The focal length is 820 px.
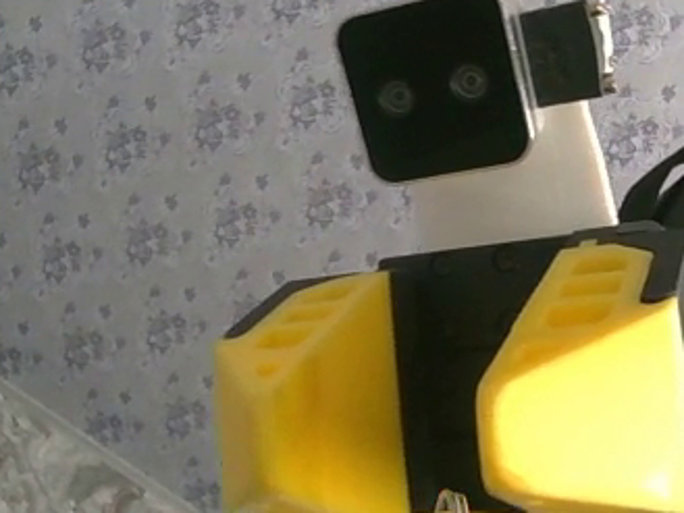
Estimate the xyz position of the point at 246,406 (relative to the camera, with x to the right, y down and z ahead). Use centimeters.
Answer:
(-1.5, 2.3, 13.0)

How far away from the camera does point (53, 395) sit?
2.740ft

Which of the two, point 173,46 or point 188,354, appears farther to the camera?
point 188,354

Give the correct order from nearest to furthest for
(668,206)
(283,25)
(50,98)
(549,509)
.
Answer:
(549,509), (668,206), (283,25), (50,98)

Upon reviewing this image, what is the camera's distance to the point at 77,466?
0.730 m

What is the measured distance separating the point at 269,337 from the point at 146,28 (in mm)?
608

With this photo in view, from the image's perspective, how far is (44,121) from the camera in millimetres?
755

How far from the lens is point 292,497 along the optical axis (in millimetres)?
129

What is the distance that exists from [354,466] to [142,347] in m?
0.674

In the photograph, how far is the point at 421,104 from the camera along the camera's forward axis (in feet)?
0.635

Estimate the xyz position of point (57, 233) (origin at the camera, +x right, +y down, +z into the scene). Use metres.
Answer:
(-0.258, -0.021, 0.784)

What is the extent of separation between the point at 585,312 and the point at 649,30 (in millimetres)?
554

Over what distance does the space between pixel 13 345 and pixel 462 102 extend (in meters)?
0.735

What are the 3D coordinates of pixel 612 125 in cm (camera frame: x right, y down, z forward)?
(21.8, -10.6, 63.9)

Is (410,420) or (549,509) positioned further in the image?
(410,420)

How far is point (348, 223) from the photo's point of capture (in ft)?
2.351

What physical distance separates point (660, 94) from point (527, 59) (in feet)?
1.614

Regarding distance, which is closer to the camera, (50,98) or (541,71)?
(541,71)

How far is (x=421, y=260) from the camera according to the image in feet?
0.641

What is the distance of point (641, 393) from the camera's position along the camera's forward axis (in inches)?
4.55

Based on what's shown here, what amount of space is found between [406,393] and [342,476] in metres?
0.039

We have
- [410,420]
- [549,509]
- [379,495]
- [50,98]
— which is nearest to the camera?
[549,509]

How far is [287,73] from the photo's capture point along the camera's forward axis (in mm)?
692
